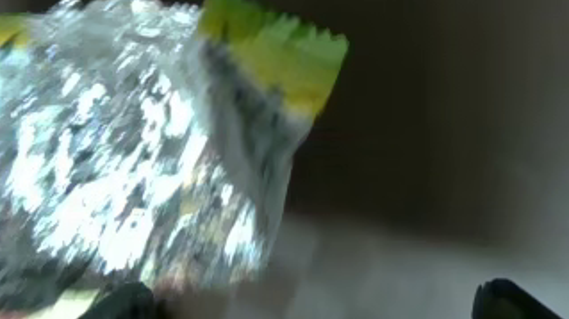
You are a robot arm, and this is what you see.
Not the pixel distance, the real one: how far is pixel (56, 310) from pixel (280, 237)? Give it in cm. Number only. 4.8
Give the 3D distance separating pixel (143, 293) and pixel (436, 282). Give it in cm. Number only. 6.5
How far into the scene is pixel (482, 195), counting from the camera? Give it in cm. Number only. 12.3
How far off is pixel (56, 310) from whoever took this picture? Give it in cm. Number only. 11.0
What's the z-distance of pixel (143, 293) from the camera? Give it in cm. Number only. 9.4
Would pixel (527, 212) be more than 25 centimeters from the camera in this shot? Yes or no? no
What is the direct line distance between pixel (98, 18) and pixel (527, 212)? Give it in cm. Number only. 9.5
